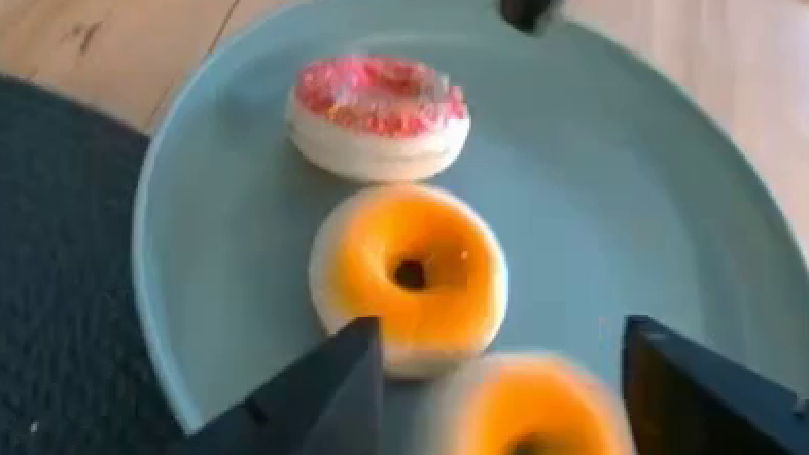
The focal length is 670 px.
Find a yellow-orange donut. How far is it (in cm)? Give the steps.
Location: (408, 266)
Endpoints: (328, 219), (493, 335)
Size in the image = √((493 − 328)² + (335 − 219)²) = 202 px
Real size ≈ 4.7 cm
Depth = focal length × real size / size in the image = 670 × 4.7 / 202 = 15.6 cm
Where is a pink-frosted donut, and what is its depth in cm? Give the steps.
Location: (377, 110)
Endpoints: (289, 118), (468, 118)
Size in the image = 468 − 289 = 179 px
Real size ≈ 4.6 cm
Depth = focal length × real size / size in the image = 670 × 4.6 / 179 = 17.2 cm
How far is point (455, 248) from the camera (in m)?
0.16
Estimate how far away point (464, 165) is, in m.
0.20
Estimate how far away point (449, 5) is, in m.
0.21
